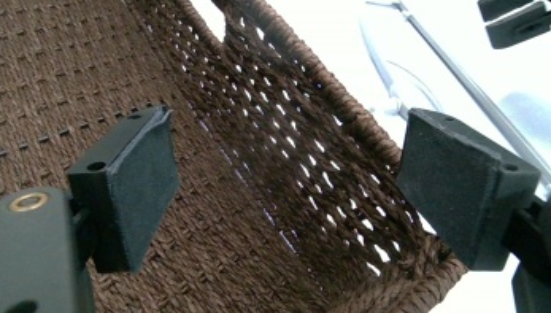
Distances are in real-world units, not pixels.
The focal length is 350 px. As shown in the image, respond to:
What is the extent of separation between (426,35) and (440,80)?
2.74 inches

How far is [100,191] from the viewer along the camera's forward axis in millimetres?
75

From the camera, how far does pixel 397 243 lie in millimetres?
140

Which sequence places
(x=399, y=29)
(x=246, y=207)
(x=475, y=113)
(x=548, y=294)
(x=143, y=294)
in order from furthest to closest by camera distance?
(x=399, y=29)
(x=475, y=113)
(x=246, y=207)
(x=143, y=294)
(x=548, y=294)

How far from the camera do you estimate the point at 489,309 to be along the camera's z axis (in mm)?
231

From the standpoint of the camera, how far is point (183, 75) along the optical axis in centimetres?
25.7

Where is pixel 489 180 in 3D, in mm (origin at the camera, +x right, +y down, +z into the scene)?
(47, 5, 76)

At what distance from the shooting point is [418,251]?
0.12 meters

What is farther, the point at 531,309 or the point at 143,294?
the point at 143,294

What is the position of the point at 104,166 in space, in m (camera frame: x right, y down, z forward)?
(-0.039, 0.002, 0.078)

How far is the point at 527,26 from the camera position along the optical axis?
0.898 ft

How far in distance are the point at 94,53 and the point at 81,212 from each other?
9.28 inches

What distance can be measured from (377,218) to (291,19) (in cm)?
26.6

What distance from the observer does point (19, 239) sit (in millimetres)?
62

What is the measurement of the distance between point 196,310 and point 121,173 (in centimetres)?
13.7

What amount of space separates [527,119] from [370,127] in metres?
0.31

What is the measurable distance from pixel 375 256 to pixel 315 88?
80 mm

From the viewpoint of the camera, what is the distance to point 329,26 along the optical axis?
36.0 cm

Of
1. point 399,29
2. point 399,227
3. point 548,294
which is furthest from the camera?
point 399,29

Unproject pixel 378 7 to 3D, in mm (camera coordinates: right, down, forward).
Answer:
(119, -173, 403)

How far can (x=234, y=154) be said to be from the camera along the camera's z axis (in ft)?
0.79

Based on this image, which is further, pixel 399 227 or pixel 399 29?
pixel 399 29

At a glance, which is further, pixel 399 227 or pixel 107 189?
pixel 399 227
